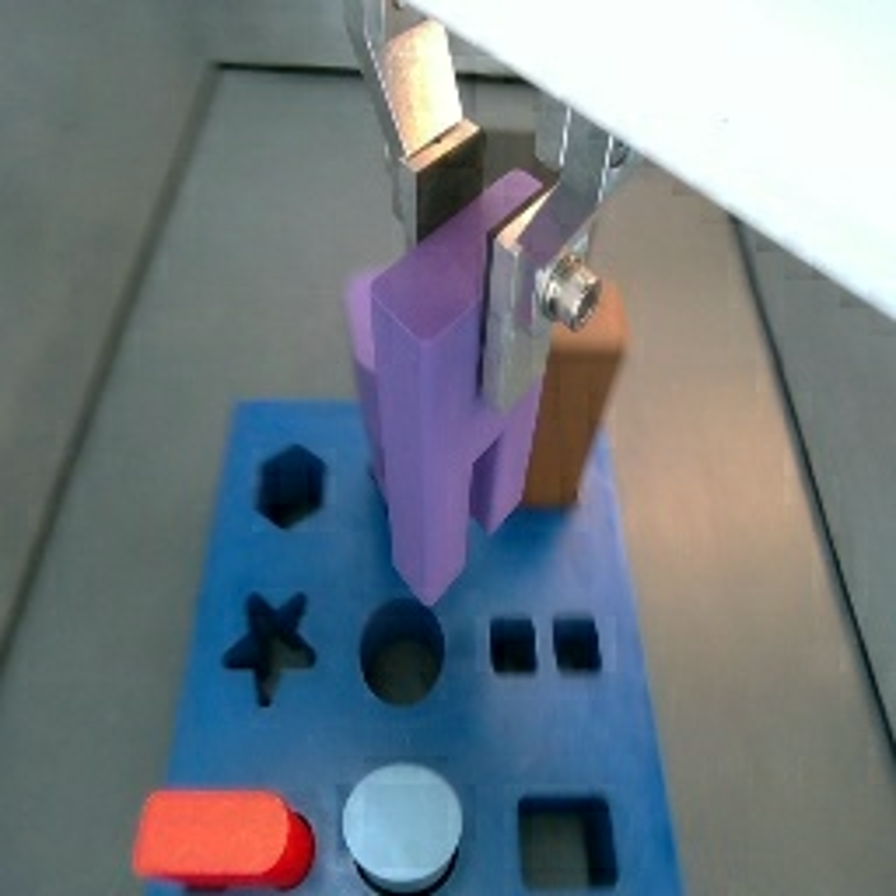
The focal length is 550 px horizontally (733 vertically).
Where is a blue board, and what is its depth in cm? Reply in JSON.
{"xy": [540, 715], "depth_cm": 26.3}
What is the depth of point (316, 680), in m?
0.267
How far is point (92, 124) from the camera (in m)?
0.444
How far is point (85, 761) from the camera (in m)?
0.294
